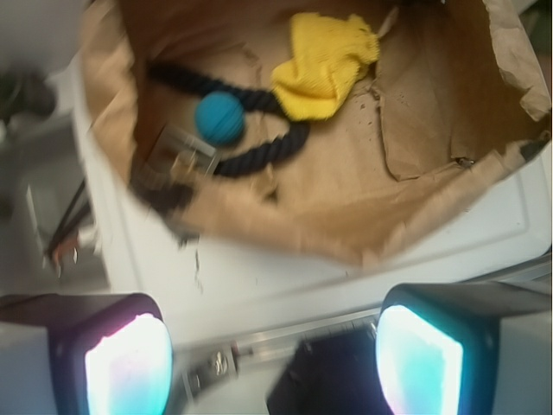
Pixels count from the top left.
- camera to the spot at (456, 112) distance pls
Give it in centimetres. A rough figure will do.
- Its depth is about 22 centimetres.
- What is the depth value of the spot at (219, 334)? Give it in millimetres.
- About 244 millimetres from the camera.
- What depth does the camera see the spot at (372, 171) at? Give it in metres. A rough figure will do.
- 0.24 metres or so.
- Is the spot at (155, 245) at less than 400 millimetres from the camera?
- yep
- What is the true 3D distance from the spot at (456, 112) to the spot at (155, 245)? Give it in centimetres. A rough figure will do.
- I get 28 centimetres.
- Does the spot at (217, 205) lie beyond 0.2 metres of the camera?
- nope
